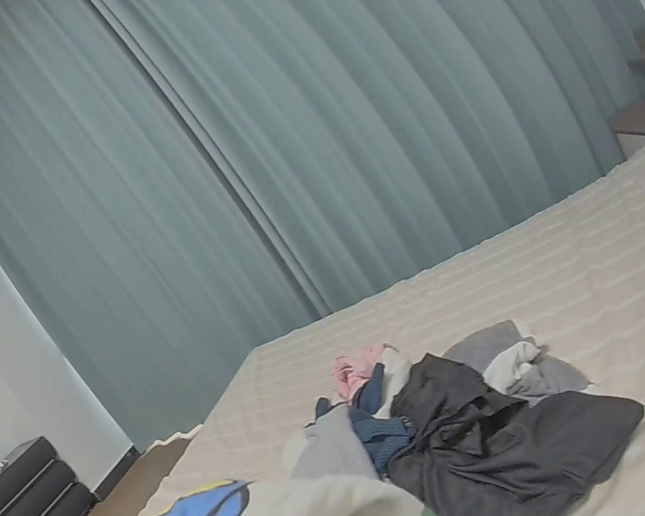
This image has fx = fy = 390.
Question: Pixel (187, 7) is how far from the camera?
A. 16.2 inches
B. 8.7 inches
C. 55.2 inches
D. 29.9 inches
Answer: C. 55.2 inches

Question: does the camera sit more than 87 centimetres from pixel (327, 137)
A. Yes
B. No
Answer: A. Yes

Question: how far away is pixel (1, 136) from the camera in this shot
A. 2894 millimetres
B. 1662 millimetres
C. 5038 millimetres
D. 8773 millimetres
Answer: B. 1662 millimetres

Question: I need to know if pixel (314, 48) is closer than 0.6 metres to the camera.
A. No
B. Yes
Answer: A. No

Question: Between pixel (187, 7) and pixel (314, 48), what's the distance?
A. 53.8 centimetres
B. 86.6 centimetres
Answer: A. 53.8 centimetres

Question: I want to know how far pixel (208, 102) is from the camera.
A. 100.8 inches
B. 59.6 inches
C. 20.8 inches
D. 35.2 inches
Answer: B. 59.6 inches

